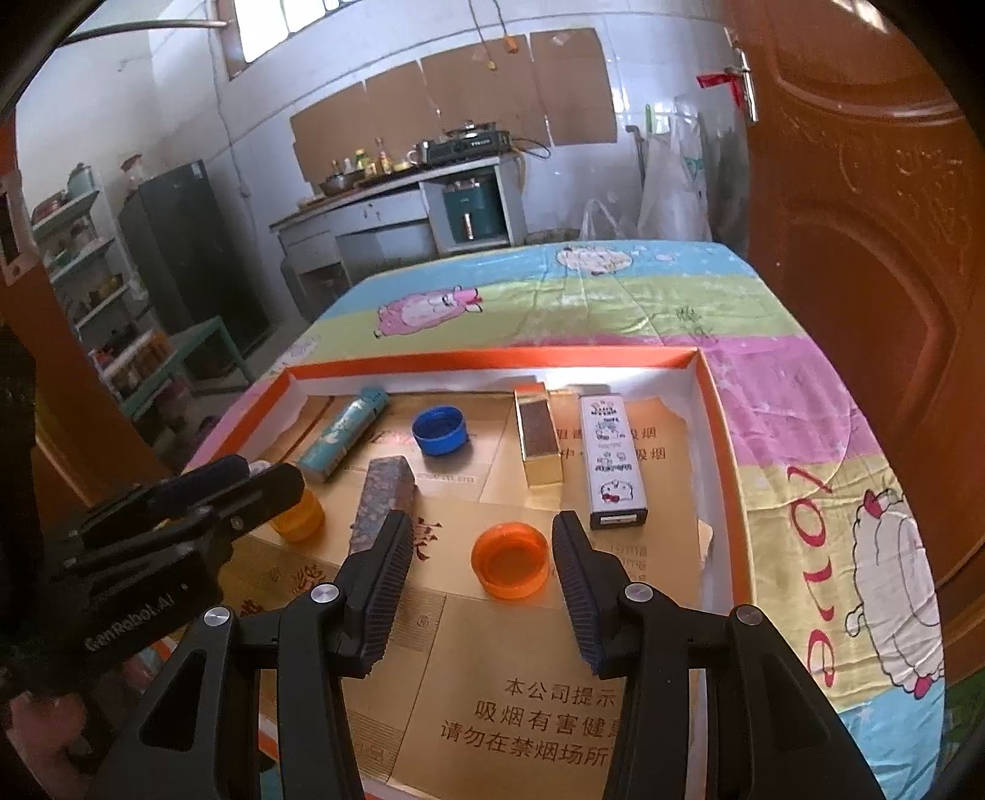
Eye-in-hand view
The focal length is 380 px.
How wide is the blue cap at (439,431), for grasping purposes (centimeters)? Probably around 3.0cm.
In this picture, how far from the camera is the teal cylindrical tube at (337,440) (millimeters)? I'd say 219mm.
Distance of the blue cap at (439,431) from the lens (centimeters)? I'd estimate 21.3cm.
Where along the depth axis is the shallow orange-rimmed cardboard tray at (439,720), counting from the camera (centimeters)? The depth is 10.7cm.
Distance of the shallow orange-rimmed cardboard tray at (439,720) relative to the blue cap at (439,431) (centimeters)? Best guess: 14.9cm.
